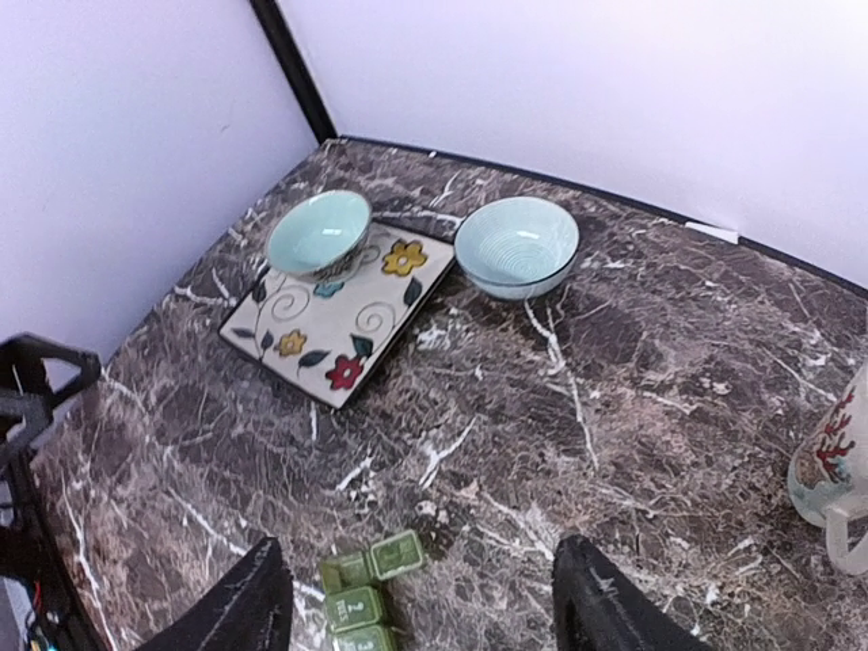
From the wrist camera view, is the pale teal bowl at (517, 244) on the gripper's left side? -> Nope
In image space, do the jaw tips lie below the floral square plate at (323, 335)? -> Yep.
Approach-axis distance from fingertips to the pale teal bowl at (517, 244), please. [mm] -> About 363 mm.
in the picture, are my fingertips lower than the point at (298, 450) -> Yep.
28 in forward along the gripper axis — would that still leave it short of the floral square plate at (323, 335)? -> Nope
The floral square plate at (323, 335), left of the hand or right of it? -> Left, that's it.
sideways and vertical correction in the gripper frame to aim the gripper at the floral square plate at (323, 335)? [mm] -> Move 99 mm to the left and 118 mm down.
